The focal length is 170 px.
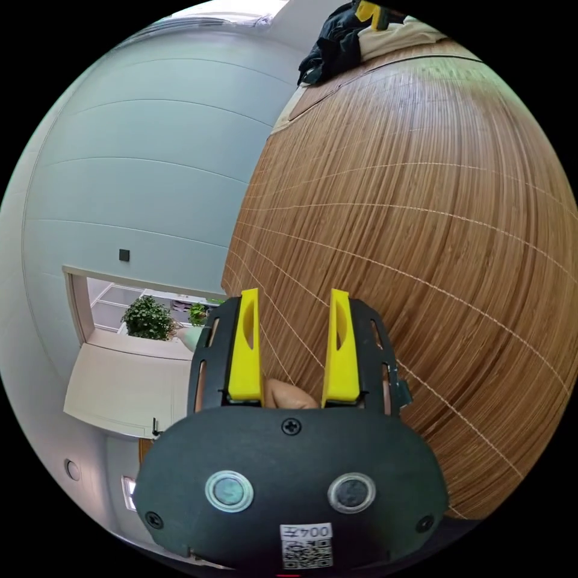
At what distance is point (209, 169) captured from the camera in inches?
43.50

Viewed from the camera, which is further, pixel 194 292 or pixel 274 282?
pixel 194 292

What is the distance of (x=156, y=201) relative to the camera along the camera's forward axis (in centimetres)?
104.3

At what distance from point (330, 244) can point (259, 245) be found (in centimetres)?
34.4

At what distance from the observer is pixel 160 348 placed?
191.0 cm

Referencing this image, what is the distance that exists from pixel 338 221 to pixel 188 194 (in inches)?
58.74

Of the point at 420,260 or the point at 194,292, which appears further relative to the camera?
the point at 194,292

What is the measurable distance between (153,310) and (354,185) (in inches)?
128.40

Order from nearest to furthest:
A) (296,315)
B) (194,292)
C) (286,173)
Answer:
(296,315), (286,173), (194,292)

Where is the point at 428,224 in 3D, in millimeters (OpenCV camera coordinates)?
(138, -70, 131)

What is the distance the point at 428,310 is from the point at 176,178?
5.613 ft

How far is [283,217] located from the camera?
1.403 feet

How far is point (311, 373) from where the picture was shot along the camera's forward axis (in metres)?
0.250

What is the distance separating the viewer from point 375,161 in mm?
189

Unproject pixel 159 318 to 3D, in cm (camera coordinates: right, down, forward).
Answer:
(-222.2, 42.1, 232.5)

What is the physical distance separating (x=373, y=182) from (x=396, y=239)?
0.100 metres

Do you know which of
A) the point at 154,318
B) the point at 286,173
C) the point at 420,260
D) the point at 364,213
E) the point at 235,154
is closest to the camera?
the point at 420,260

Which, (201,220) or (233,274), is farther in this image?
(201,220)

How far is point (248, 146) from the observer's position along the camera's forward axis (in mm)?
1131

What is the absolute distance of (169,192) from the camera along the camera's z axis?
105.8cm

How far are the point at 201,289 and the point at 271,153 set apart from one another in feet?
4.791

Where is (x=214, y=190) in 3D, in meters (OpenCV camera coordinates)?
(-0.673, -0.878, 1.217)

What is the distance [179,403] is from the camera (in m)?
1.499
